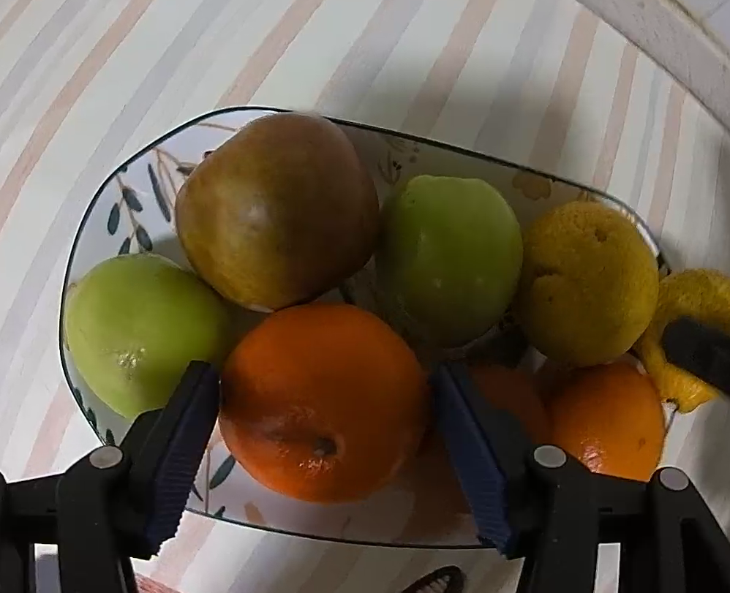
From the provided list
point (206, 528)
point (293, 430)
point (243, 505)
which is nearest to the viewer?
point (293, 430)

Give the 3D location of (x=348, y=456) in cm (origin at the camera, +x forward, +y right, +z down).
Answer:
(10.8, -0.4, 4.0)

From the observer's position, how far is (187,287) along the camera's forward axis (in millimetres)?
130

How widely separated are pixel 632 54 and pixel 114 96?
1.009 ft

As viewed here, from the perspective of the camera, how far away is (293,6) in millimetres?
190

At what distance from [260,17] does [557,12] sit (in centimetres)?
17.7

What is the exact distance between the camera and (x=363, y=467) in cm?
11.0

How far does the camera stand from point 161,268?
13.0cm

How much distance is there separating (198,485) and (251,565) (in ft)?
0.19

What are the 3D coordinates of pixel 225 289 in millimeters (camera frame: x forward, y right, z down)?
(131, -42, -2)

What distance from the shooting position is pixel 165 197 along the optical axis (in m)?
0.16

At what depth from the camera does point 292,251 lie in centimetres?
12.2

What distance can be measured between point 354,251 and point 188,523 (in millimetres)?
146

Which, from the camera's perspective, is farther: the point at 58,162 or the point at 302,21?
the point at 302,21

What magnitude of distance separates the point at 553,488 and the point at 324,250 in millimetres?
86

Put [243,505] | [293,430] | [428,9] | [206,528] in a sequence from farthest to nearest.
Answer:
[428,9], [206,528], [243,505], [293,430]

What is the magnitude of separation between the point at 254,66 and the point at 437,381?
16.3cm

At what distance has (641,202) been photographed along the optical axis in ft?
0.71

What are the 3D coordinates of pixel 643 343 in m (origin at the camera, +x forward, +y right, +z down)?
(0.157, 0.113, 0.022)

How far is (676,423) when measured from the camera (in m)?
0.22

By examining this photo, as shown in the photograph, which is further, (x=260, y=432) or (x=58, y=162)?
(x=58, y=162)

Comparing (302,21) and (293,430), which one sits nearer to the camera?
(293,430)

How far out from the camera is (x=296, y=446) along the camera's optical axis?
0.11 m
